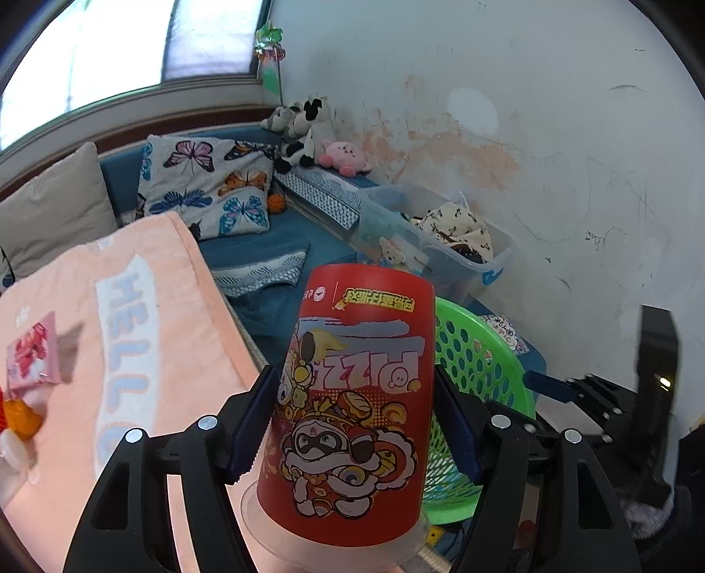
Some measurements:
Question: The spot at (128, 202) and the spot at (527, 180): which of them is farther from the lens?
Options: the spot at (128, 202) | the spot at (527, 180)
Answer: the spot at (128, 202)

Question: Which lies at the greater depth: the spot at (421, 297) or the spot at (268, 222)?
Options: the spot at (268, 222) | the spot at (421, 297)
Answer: the spot at (268, 222)

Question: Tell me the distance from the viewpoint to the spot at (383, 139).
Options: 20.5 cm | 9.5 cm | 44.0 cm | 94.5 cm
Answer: 94.5 cm

